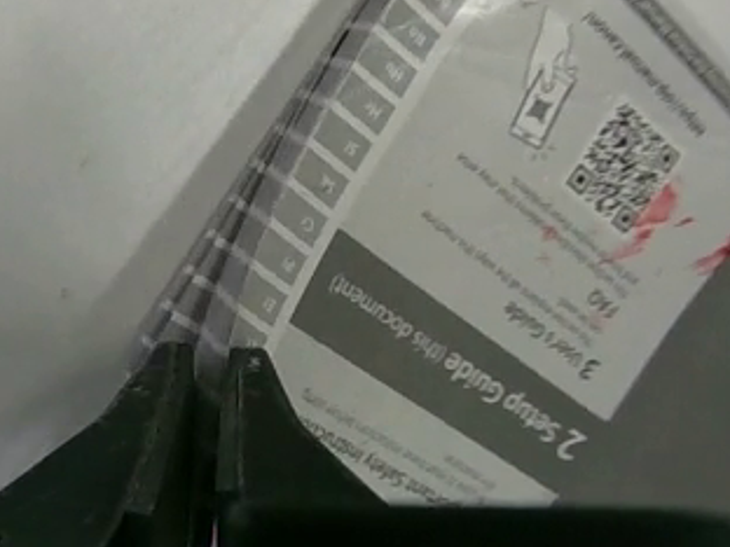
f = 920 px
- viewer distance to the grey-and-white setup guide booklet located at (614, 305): 19cm
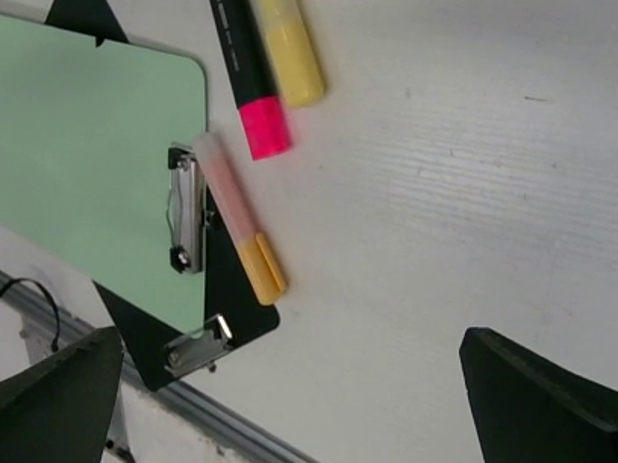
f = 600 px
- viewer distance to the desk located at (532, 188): 27cm
